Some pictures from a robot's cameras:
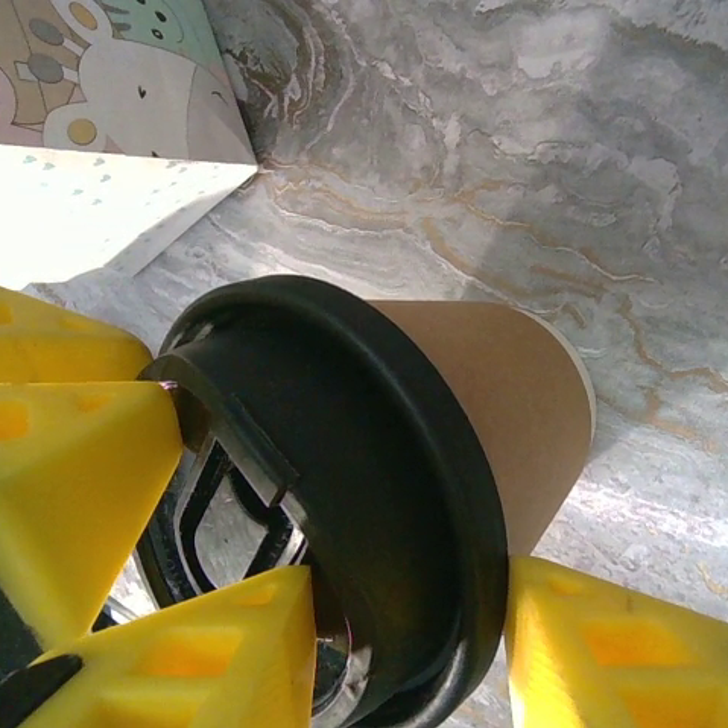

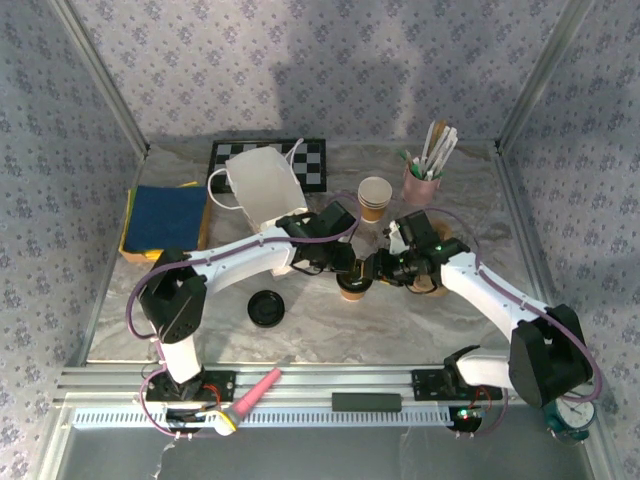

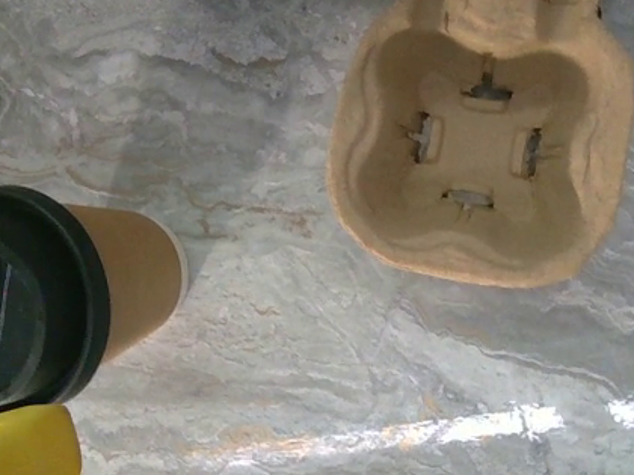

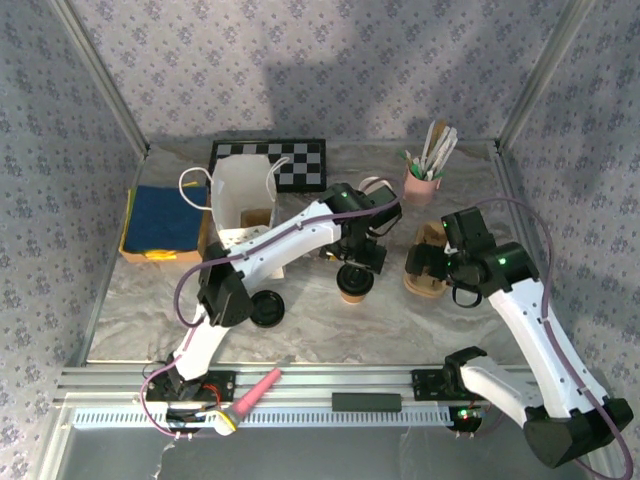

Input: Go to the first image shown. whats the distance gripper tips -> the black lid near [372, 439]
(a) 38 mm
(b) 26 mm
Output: (b) 26 mm
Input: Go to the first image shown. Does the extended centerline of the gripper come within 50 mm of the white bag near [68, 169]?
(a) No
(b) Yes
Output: (a) No
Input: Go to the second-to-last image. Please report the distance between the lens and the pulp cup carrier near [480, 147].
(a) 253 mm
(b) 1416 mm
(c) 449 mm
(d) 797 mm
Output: (a) 253 mm
